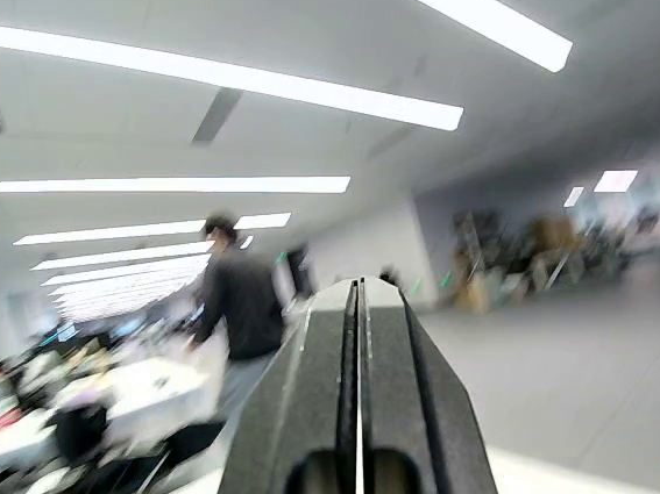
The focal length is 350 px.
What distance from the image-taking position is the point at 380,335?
6.7 centimetres

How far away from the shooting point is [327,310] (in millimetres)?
76

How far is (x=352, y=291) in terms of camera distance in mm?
85

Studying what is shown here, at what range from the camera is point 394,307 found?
0.07 metres

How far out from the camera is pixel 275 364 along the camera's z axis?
0.07 m

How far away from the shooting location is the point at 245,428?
2.19 inches

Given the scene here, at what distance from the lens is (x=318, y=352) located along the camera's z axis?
6.4 cm

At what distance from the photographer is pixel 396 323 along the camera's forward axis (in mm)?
70

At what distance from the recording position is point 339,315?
0.241 feet
